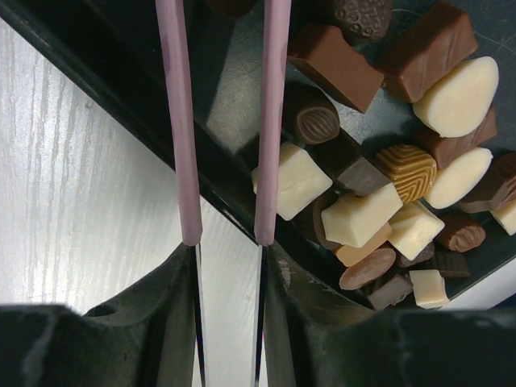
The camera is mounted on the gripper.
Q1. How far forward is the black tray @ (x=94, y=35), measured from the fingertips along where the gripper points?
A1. It's 2.4 cm.

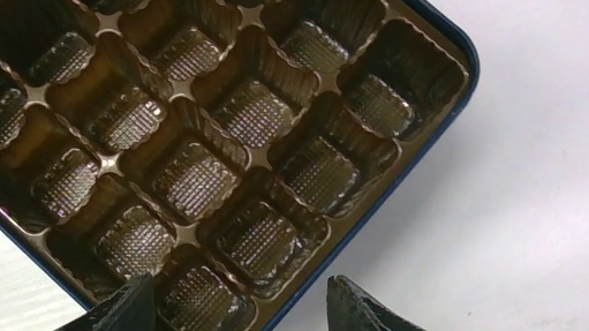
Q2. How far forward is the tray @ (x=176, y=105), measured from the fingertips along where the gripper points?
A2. It's 9.1 cm.

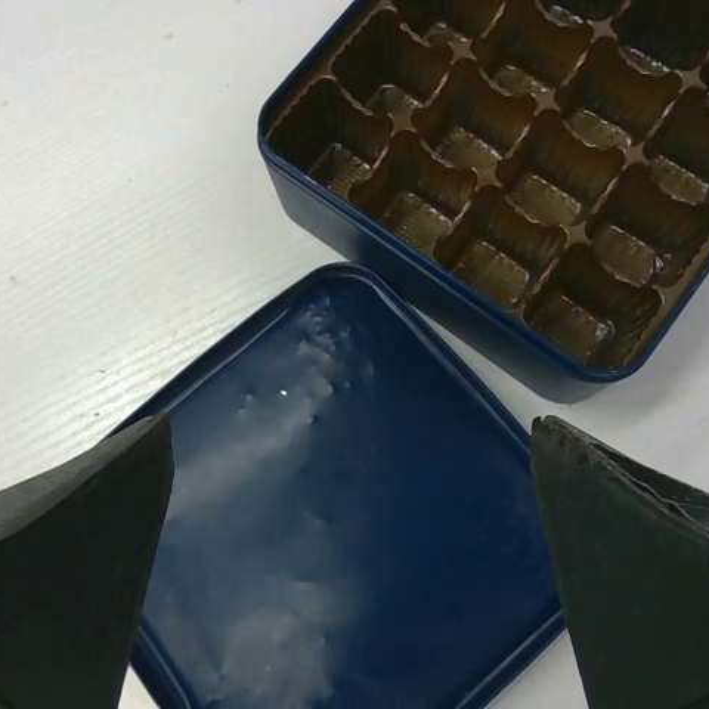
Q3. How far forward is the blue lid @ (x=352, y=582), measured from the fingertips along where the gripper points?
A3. It's 1.6 cm.

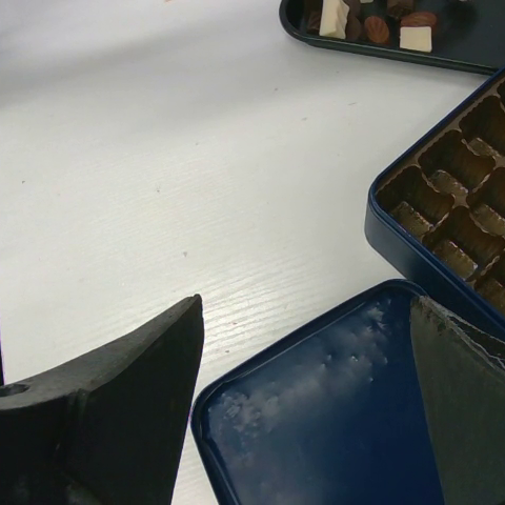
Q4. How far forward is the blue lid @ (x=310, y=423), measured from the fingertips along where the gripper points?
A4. It's 2.2 cm.

